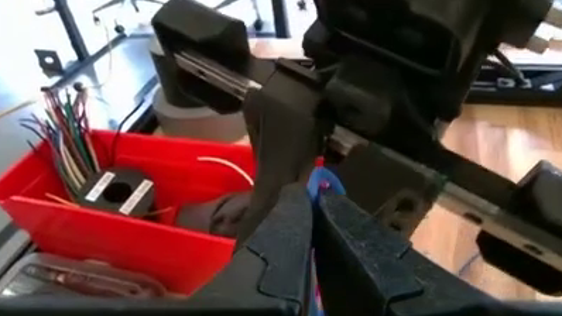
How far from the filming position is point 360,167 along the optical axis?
0.15 m

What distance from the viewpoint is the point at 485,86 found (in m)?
0.56

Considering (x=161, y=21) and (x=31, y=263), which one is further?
(x=31, y=263)

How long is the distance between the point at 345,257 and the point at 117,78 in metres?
2.80

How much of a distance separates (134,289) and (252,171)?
139 mm

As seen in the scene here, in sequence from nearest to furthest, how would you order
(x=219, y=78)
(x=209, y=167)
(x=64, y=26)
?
(x=219, y=78)
(x=209, y=167)
(x=64, y=26)

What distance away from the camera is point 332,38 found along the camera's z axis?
0.16 metres

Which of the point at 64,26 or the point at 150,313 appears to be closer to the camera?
the point at 150,313

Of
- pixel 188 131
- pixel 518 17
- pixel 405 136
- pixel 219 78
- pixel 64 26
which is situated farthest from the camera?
pixel 64 26

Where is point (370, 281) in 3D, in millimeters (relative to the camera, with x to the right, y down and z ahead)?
(12, 17, 64)

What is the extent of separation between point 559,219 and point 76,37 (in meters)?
3.12

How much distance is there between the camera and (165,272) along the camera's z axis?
377 millimetres

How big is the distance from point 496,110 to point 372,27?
47.7cm

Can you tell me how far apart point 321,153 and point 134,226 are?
220 millimetres

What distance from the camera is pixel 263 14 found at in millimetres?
2913

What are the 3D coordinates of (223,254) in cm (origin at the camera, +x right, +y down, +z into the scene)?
(-4.0, 6.7, 31.9)

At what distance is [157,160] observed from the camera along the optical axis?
429 mm

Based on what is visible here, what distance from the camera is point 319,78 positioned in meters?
0.16

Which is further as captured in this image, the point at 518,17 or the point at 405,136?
the point at 405,136

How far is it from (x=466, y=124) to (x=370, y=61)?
1.383ft

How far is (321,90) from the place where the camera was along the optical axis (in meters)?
0.16

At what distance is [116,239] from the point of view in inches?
14.41

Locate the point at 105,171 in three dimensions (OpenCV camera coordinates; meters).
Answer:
(-0.167, 0.013, 0.426)
